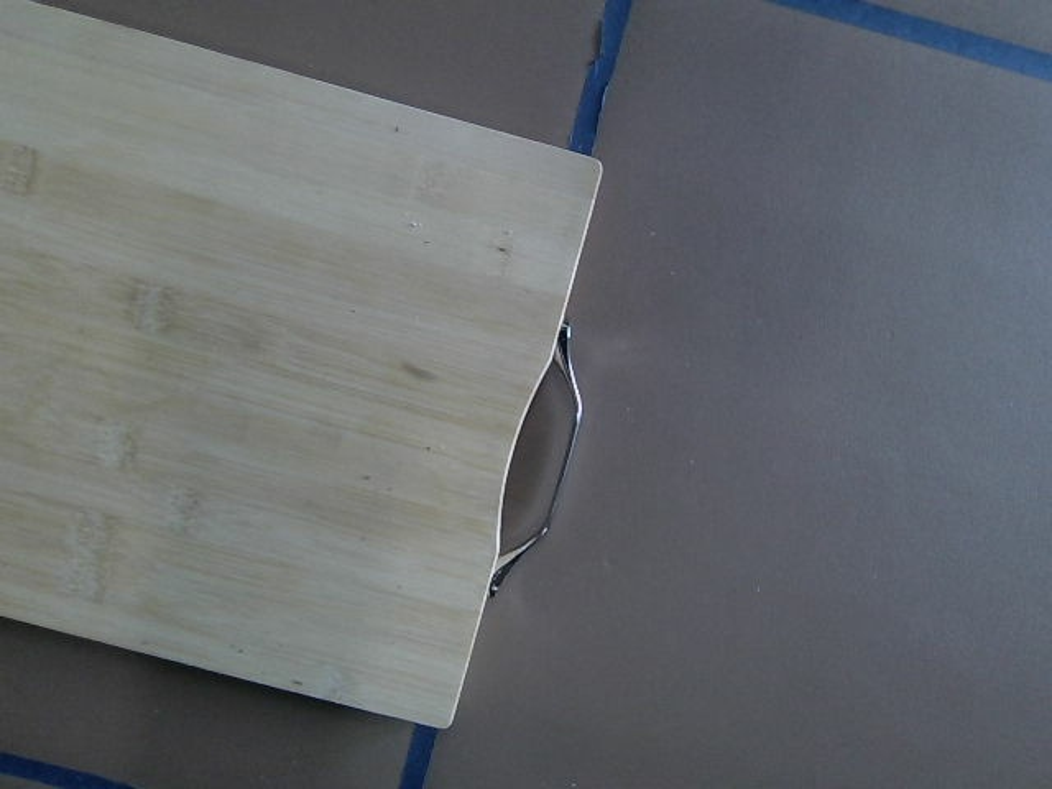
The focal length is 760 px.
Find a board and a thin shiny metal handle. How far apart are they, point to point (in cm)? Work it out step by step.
Board: at (286, 286), depth ≈ 29.9 cm
Thin shiny metal handle: at (561, 360), depth ≈ 31.5 cm
Difference across the image ≈ 11.3 cm
Depth difference = 31.5 − 29.9 = 1.6 cm
Distance = √(difference across the image² + depth difference²) = √(11.3² + 1.6²) = 11.4 cm
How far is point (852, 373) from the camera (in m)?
0.318
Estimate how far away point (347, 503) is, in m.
0.308
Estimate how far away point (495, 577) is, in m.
0.322
